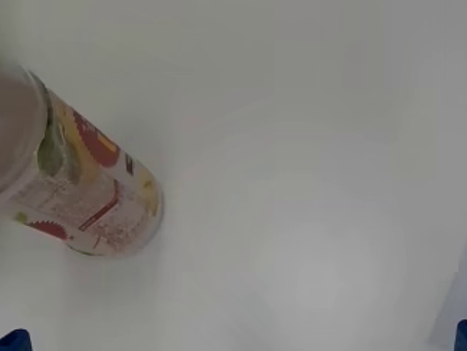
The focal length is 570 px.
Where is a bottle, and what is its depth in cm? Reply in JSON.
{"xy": [43, 167], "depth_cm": 24.5}
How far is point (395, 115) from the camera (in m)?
0.351
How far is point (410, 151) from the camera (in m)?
0.342
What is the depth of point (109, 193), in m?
0.301
